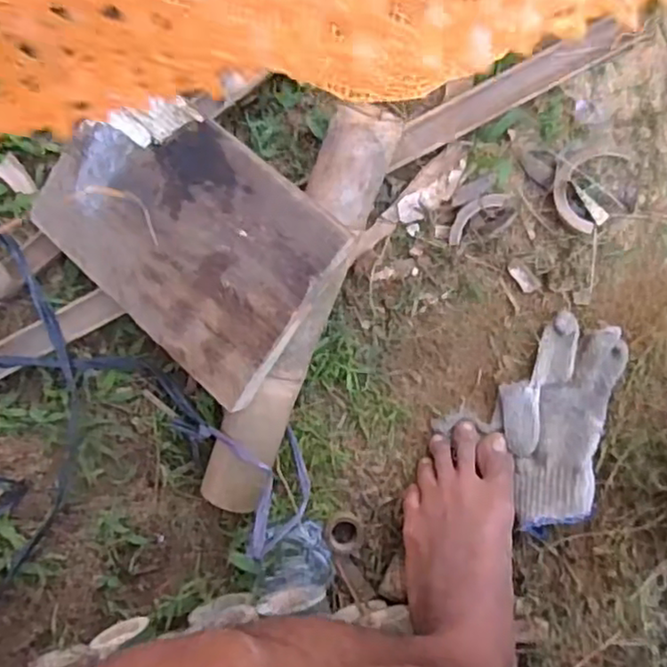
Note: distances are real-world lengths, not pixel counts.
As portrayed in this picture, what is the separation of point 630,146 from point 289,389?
372 millimetres

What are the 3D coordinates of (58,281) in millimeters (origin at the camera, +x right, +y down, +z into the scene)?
(-293, -55, 692)

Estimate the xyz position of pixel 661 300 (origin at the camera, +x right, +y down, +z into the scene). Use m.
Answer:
(0.291, -0.030, 0.577)

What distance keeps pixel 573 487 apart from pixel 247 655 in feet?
1.44

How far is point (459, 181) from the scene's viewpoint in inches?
23.86

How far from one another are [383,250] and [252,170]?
15.6 centimetres

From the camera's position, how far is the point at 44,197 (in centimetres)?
62.8

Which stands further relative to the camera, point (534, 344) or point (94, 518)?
point (94, 518)

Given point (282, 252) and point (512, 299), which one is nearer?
point (282, 252)

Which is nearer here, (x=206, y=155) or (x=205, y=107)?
(x=206, y=155)

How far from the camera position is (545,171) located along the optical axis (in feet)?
1.92

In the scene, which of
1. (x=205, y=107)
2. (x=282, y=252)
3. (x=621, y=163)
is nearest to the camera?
(x=282, y=252)

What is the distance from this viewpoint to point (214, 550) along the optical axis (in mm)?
656

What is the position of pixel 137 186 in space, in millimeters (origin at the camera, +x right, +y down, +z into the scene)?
(-173, -130, 575)

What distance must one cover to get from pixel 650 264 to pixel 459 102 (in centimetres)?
22.3

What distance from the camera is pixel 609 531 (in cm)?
58.5

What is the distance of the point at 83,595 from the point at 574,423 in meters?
0.53

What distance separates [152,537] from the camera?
0.68 m

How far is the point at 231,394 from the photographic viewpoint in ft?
1.82

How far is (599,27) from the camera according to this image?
0.56 metres

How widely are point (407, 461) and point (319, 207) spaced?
0.26 m

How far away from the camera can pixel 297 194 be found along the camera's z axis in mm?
524

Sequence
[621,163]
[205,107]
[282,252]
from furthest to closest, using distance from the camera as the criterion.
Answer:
[205,107], [621,163], [282,252]
